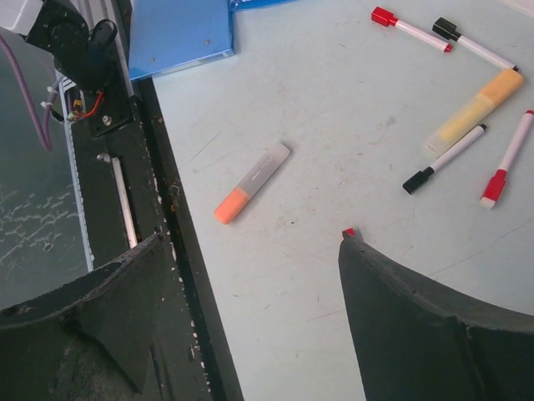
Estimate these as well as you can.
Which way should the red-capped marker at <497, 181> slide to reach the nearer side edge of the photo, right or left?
Right
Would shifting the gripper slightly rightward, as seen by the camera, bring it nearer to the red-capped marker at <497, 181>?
Yes
